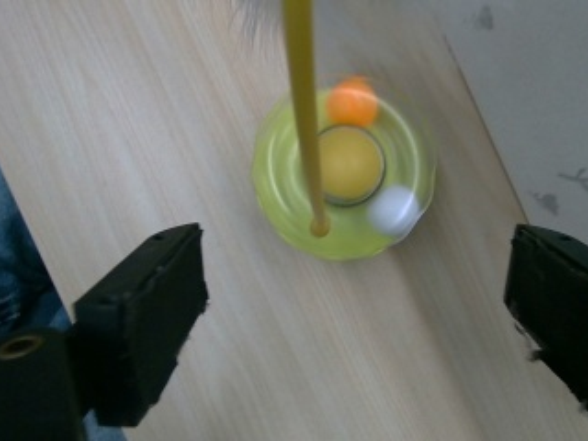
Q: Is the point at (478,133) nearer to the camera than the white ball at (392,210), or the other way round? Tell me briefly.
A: the white ball at (392,210)
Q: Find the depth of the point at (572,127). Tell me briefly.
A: Roughly 15.8 cm from the viewpoint.
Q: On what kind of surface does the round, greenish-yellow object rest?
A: On a light wood-grain surface.
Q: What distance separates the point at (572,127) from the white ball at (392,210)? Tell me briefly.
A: Approximately 8.2 cm.
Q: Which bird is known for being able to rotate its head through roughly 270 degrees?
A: The owl is known for being able to rotate its head that far.
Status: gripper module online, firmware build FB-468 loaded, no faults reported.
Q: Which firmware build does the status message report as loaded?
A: FB-468
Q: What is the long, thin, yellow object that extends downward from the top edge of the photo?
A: It appears to be a yellow rod or stick.
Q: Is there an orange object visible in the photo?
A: Yes, an orange object is visible.
